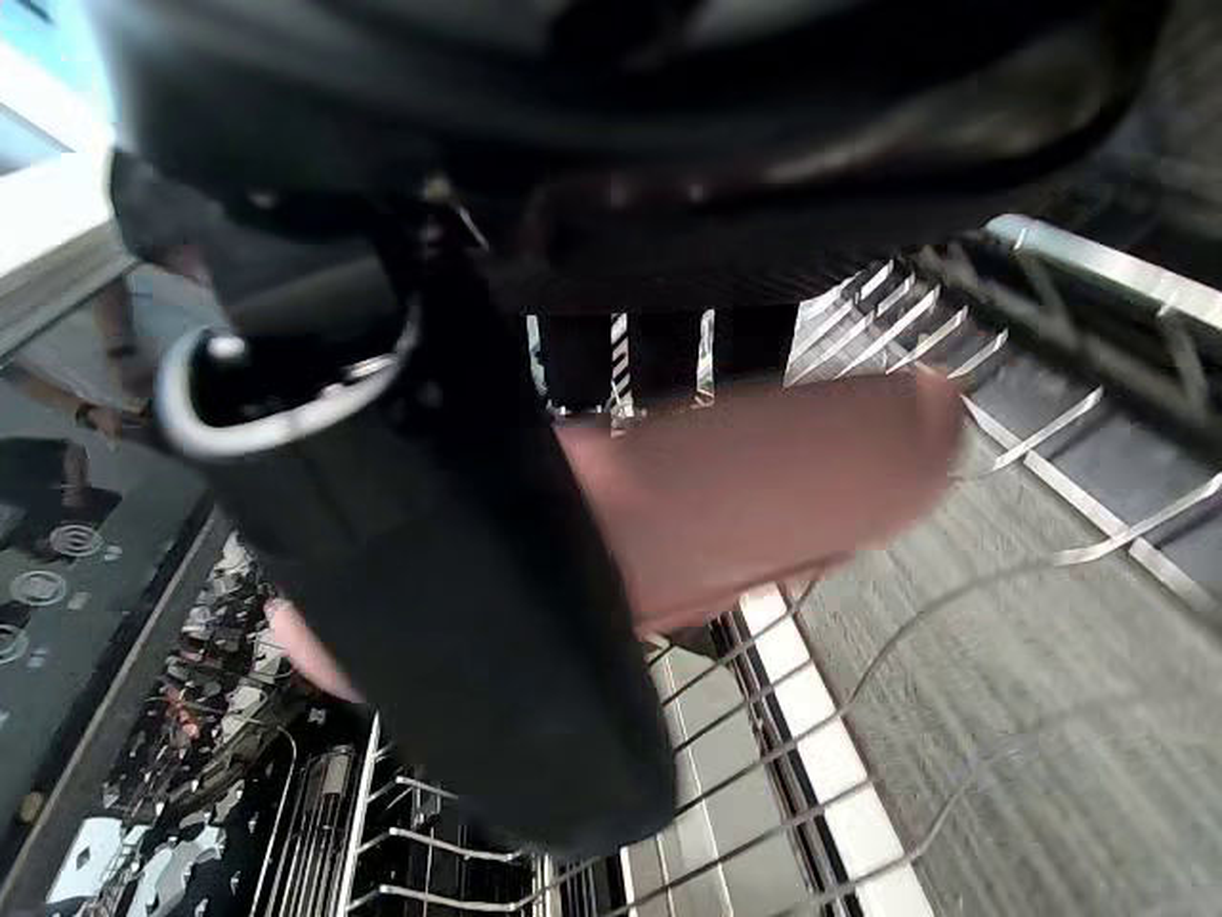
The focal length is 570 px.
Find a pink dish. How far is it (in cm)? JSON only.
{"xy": [766, 488], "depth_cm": 8.0}
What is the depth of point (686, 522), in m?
0.079
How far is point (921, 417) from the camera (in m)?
0.083
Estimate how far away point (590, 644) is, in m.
0.062
